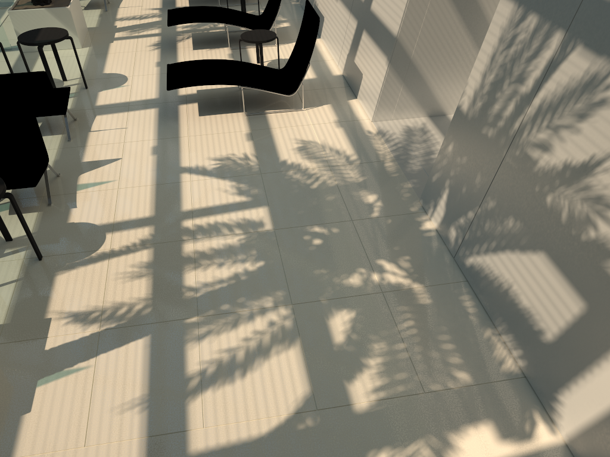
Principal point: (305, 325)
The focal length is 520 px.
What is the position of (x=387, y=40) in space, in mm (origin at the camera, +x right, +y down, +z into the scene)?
(1039, -3592, 6542)

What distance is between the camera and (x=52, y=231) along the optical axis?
5367 mm

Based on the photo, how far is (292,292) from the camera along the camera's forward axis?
4.67 m

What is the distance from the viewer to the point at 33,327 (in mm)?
4411

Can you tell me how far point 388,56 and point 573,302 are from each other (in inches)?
175

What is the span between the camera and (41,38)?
7.25 meters

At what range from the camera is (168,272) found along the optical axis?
4892 millimetres

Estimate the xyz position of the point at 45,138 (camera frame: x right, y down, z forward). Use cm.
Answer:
(-340, -245, 681)

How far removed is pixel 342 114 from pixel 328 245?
296 cm

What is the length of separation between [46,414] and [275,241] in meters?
2.59

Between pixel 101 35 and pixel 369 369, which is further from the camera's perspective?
pixel 101 35

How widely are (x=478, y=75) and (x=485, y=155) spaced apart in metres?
0.76

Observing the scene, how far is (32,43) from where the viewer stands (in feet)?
23.3

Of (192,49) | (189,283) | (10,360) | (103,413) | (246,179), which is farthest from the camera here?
(192,49)

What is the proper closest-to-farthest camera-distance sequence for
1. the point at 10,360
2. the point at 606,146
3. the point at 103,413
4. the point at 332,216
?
the point at 606,146 < the point at 103,413 < the point at 10,360 < the point at 332,216

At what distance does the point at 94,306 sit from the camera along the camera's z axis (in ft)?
15.0

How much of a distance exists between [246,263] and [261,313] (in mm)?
714

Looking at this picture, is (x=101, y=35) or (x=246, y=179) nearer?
(x=246, y=179)

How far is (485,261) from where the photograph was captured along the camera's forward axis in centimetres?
449

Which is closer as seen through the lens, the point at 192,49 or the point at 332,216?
the point at 332,216

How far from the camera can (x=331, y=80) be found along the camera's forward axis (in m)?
8.04

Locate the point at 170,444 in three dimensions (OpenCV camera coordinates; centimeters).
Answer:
(-93, 83, 361)

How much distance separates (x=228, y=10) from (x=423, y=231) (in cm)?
668
